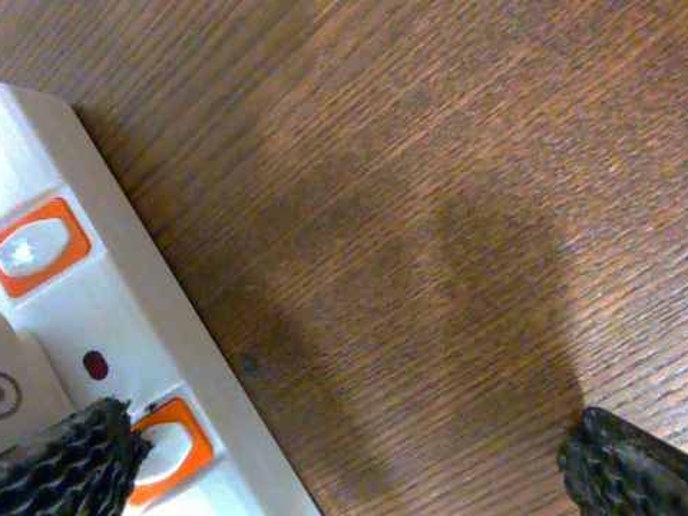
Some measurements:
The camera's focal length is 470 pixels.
depth of the spot at (397,23)
[cm]
10.6
Is the spot at (535,356) or the spot at (195,115) the nearer one?
spot at (535,356)
Taking depth into account, what's the distance between the spot at (581,234) and the spot at (195,115) in cm?
9.8
How far off is the spot at (492,144) from the spot at (498,59) in cm?
1.8
